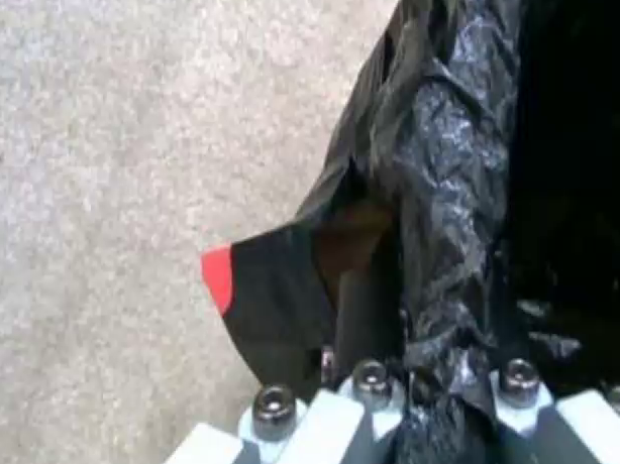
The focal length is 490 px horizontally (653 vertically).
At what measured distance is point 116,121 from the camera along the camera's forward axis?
1.185 feet

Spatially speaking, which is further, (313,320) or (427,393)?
(313,320)

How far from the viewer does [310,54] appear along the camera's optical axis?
0.383m

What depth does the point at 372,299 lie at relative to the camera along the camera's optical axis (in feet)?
0.370

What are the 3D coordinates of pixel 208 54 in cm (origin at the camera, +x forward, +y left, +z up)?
(37.5, 7.2, 9.7)

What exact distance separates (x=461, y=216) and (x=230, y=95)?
29.5 cm

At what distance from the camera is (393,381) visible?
0.315 ft

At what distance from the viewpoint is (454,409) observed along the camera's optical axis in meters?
0.085

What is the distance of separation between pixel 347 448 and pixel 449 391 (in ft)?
0.073

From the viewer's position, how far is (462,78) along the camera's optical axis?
0.106 m

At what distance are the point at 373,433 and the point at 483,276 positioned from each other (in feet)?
0.105

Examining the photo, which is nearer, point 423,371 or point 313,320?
point 423,371

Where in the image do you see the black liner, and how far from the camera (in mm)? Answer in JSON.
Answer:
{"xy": [445, 201], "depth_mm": 99}

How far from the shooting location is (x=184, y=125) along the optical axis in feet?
1.189

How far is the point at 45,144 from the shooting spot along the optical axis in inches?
14.22

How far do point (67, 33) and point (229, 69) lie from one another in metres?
0.113

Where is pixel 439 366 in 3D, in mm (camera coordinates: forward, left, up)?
(88, -24, -19)

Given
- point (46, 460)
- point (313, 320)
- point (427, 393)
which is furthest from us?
point (46, 460)
